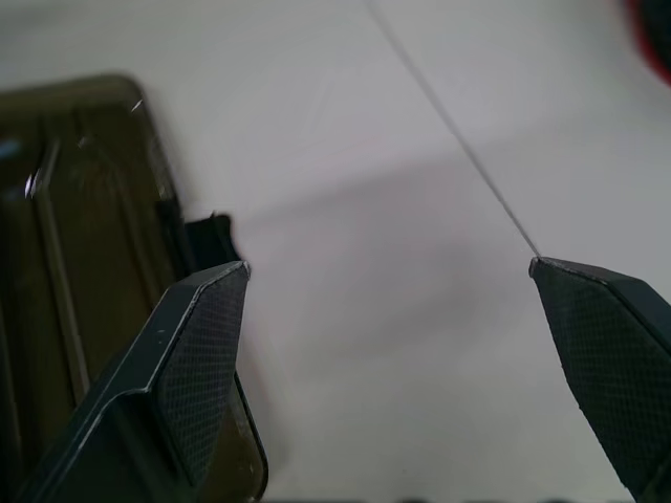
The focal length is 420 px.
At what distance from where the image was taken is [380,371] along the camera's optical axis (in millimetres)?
159

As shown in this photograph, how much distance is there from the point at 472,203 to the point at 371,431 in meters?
0.12

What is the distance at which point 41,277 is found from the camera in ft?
0.53

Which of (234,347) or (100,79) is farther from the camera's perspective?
(100,79)

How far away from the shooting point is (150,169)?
0.611ft

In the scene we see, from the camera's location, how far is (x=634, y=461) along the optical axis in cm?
6.6

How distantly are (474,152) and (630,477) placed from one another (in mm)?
187

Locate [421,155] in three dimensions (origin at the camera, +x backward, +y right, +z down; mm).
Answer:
(-219, 48, -51)

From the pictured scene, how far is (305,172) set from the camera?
0.20 metres

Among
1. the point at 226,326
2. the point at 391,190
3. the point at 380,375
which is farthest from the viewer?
the point at 391,190

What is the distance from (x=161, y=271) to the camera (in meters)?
0.17

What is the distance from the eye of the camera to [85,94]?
19.6cm

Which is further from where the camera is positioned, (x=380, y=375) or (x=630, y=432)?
(x=380, y=375)

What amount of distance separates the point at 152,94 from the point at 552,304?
0.649 feet

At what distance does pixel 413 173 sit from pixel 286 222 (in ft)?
0.24

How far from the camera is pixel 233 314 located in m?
0.09

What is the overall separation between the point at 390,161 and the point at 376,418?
125 millimetres

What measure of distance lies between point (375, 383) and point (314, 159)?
10.9 centimetres

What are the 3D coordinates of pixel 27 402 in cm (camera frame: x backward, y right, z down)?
(-14.4, -10.7, 5.4)

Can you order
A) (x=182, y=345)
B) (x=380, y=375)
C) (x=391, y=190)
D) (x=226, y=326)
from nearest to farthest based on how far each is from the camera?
1. (x=182, y=345)
2. (x=226, y=326)
3. (x=380, y=375)
4. (x=391, y=190)

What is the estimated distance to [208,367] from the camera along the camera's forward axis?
0.07 metres

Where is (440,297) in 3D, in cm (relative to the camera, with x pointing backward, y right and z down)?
(-17.5, 4.6, 2.0)
